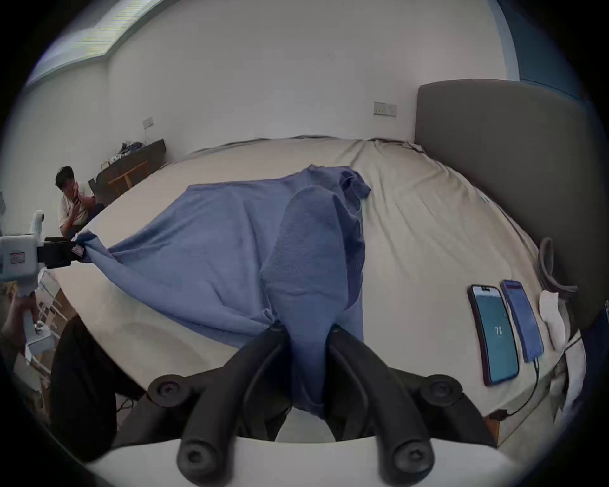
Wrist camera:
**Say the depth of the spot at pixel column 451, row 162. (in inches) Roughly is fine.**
~26 in

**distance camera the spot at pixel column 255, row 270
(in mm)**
~248 mm

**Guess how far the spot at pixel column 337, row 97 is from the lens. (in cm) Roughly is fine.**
~100 cm

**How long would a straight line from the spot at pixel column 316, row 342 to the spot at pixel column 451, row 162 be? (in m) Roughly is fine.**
~1.06 m

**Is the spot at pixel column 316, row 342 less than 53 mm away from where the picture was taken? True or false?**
false

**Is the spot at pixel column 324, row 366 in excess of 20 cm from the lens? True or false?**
false

